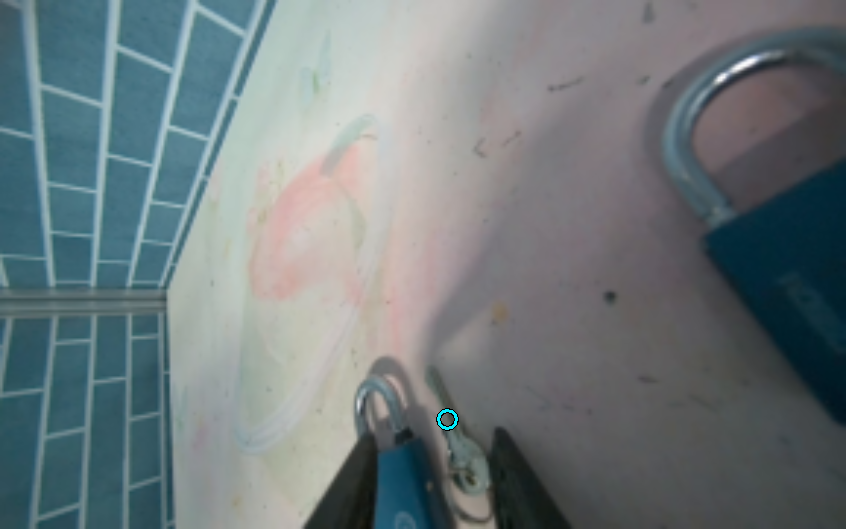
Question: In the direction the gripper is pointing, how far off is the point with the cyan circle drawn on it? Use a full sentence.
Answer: Moving straight along its axis, the tool tip reaches the level of the point with the cyan circle drawn on it after 0.6 inches.

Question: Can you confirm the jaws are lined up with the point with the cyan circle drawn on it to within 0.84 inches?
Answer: yep

